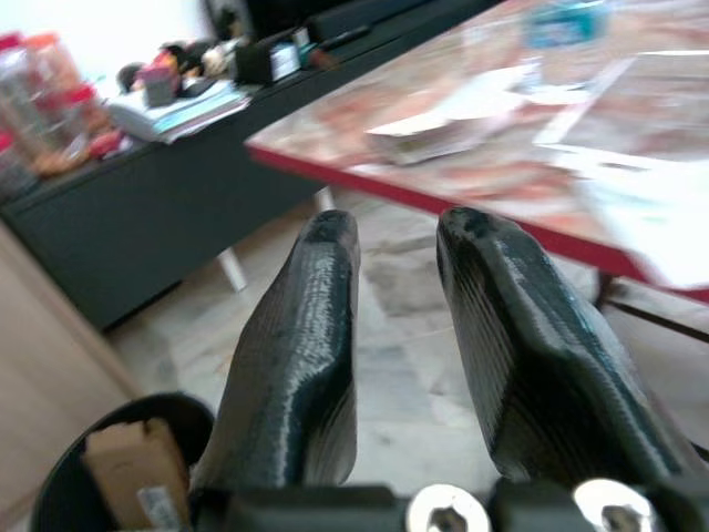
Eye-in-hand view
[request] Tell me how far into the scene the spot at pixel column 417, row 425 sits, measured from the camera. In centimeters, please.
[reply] ~93.4 centimeters
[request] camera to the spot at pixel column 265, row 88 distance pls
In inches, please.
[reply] ~44.3 inches
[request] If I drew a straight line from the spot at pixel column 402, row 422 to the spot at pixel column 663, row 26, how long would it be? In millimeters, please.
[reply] ~783 millimeters
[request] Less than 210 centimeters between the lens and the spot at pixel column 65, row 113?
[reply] yep
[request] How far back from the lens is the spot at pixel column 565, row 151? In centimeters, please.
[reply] ~29.4 centimeters
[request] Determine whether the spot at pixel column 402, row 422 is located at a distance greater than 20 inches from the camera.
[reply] yep
